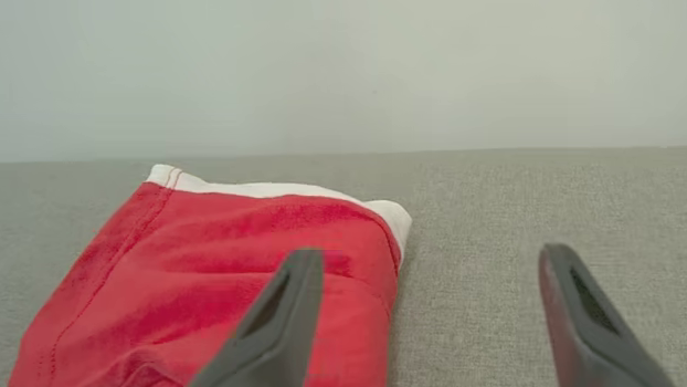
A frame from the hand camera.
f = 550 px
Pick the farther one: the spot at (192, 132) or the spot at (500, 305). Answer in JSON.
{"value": "spot at (192, 132)"}
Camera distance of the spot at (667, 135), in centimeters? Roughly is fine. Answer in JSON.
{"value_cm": 55}
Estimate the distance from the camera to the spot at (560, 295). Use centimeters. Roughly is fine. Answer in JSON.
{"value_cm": 9}
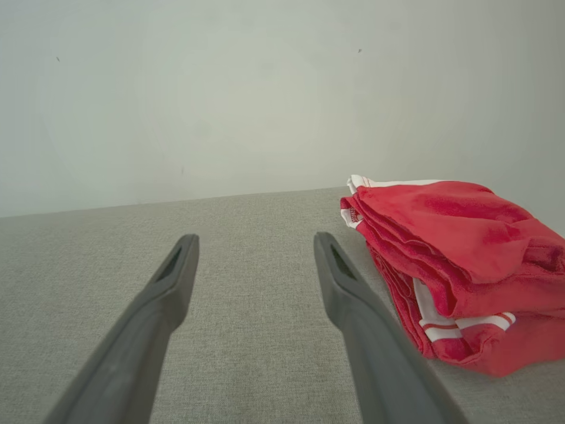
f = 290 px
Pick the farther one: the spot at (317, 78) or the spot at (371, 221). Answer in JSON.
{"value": "spot at (317, 78)"}
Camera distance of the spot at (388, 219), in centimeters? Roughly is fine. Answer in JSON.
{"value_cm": 24}
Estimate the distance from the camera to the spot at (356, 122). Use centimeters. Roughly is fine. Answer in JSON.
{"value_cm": 63}
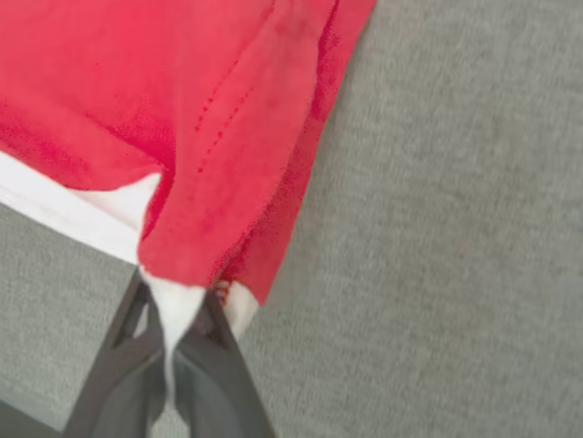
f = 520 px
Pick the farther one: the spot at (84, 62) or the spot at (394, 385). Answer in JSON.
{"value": "spot at (84, 62)"}
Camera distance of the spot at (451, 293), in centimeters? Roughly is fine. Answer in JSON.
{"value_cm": 17}
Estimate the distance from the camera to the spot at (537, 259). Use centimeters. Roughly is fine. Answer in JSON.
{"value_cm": 17}
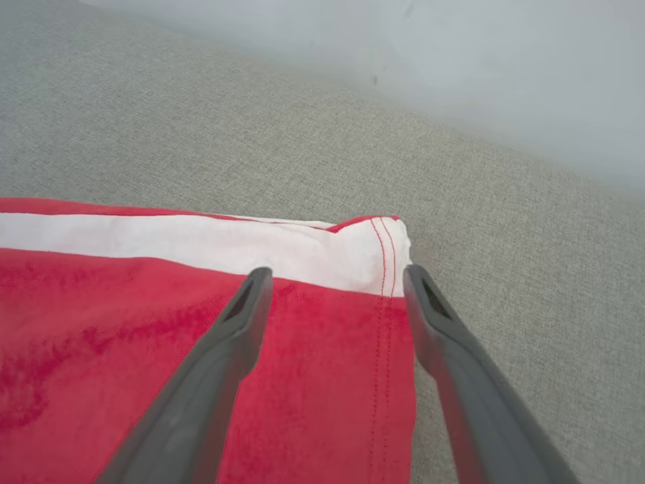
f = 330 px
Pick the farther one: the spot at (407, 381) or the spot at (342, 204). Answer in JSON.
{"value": "spot at (342, 204)"}
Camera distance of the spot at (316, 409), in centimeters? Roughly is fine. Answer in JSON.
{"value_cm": 15}
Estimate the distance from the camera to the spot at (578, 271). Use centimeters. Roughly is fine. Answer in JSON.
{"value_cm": 18}
